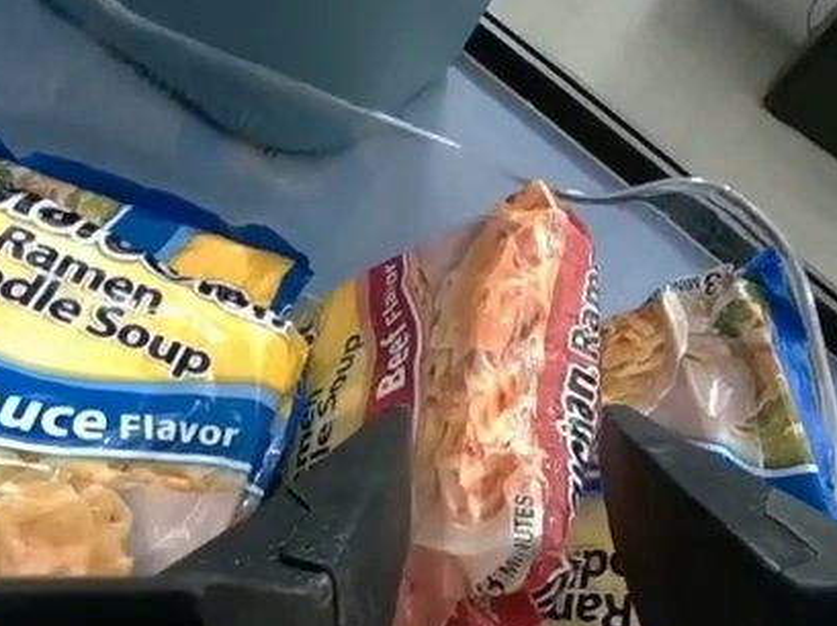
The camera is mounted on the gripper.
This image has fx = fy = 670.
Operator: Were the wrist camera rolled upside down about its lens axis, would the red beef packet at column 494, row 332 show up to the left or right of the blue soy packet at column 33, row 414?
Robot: left
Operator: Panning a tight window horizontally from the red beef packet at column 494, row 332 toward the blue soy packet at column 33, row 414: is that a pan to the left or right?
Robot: left
